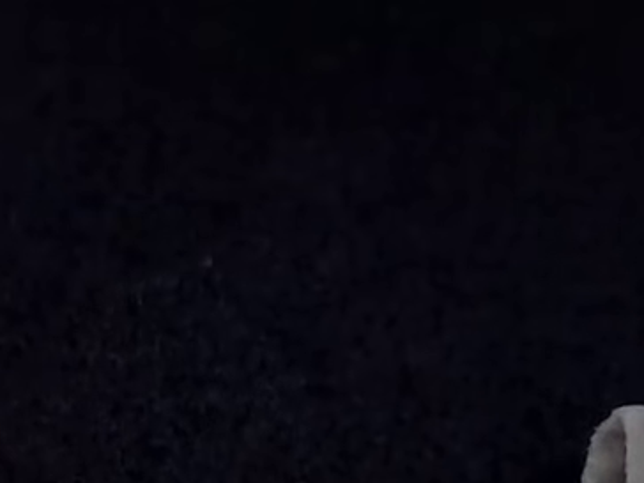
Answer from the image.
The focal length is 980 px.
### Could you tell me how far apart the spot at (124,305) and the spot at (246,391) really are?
About 1.6 in

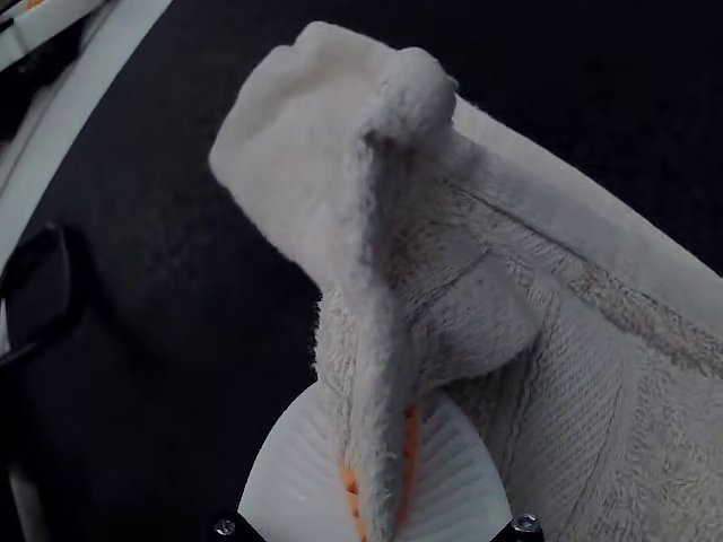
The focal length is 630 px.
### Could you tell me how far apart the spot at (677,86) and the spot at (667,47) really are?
About 0.7 in

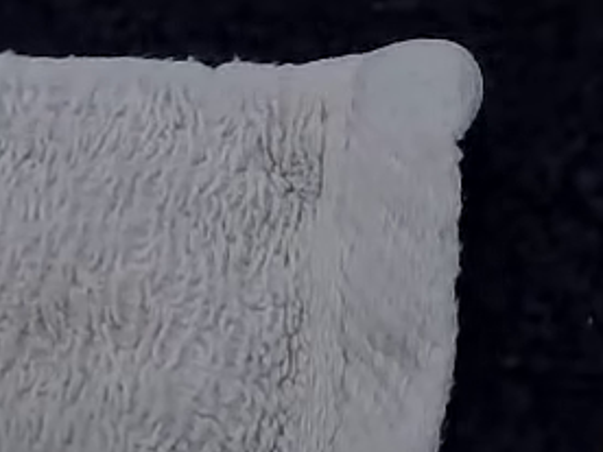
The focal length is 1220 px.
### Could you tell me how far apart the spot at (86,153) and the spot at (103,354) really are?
About 1.0 in

